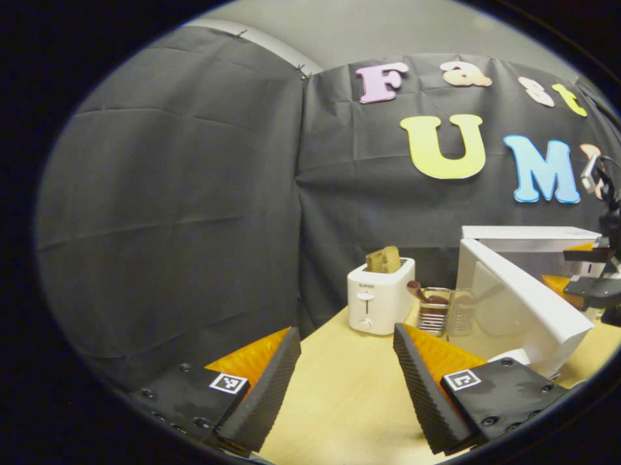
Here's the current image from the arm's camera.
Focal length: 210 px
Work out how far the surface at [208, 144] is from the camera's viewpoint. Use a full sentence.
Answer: The distance between the lens and the surface at [208, 144] is 0.591 m.
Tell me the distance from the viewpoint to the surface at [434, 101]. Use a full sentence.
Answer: Relative to the camera, the surface at [434, 101] sits at a depth of 0.611 m.
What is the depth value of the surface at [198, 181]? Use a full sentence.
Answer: The distance between the lens and the surface at [198, 181] is 0.578 m.
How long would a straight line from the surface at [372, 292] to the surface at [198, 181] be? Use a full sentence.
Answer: distance from the surface at [372, 292] to the surface at [198, 181] is roughly 0.612 m
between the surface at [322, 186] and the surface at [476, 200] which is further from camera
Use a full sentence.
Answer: Comparing the surface at [322, 186] with the surface at [476, 200], the object at greater depth is the surface at [322, 186].
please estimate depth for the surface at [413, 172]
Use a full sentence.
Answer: Along the camera's viewing axis, the surface at [413, 172] is 0.680 m out.
